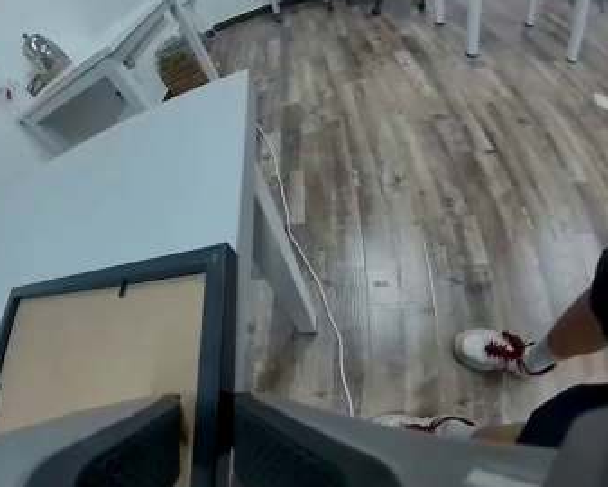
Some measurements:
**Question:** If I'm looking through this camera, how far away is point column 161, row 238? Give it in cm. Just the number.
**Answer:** 15.4

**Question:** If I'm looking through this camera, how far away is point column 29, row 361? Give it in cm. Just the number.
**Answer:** 10.0

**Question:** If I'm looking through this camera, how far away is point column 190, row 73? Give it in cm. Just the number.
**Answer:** 166.3

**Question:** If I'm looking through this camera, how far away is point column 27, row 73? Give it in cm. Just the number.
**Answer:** 64.4

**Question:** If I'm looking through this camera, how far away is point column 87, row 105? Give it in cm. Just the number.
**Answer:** 96.0

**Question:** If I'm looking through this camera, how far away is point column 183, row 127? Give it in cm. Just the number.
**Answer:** 21.8

